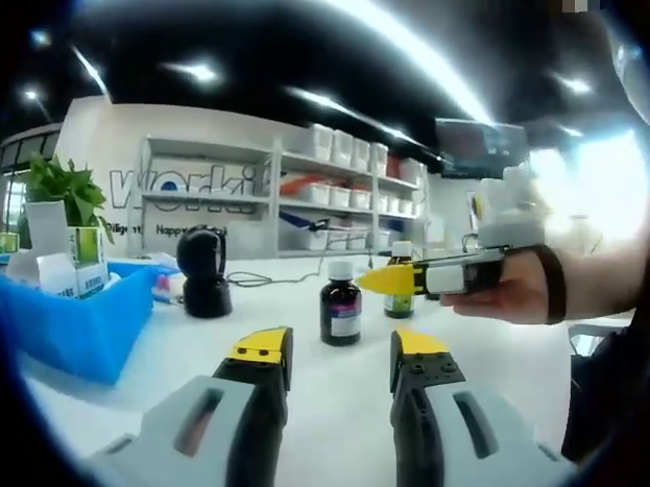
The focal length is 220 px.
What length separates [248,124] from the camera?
262.2 cm

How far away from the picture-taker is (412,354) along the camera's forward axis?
0.280 ft

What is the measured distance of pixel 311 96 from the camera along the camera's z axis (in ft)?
9.066

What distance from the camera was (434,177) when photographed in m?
4.158

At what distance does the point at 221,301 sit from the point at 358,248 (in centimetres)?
268.2

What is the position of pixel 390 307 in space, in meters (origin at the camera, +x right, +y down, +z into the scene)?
(0.098, 0.096, 0.313)

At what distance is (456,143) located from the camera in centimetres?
105.1

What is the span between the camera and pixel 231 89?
90.89 inches

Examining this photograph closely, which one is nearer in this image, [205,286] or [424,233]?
[205,286]

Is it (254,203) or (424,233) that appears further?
(424,233)

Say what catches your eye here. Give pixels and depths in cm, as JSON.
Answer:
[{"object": "white table", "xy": [338, 390], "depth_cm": 14.7}, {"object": "dark medicine bottle", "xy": [340, 303], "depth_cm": 23.0}]

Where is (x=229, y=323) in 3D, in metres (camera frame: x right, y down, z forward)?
(-0.134, 0.112, 0.274)

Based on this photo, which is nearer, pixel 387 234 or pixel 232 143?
pixel 232 143

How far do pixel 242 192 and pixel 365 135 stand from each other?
2505 millimetres

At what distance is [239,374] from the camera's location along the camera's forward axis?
0.066 meters

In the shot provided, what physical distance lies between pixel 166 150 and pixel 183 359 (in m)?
2.645

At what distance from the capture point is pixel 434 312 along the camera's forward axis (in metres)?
0.323

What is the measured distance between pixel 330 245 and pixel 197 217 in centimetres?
163.6
